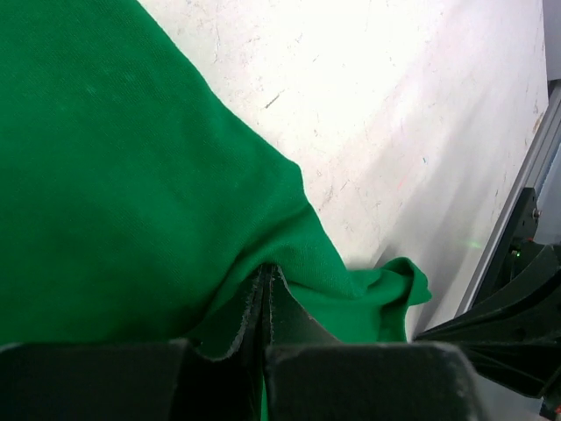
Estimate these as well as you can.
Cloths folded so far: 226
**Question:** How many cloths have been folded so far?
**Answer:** 226 cloths

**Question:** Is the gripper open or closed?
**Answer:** It looks closed.

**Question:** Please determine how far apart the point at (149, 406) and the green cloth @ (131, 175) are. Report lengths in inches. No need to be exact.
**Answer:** 4

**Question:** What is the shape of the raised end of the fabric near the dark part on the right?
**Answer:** It is a small, rounded fold that sticks up.

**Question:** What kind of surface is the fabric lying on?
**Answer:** It is lying on a pale, whitish flat surface with a few small marks.

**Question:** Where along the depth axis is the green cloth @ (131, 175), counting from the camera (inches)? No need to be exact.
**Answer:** 4

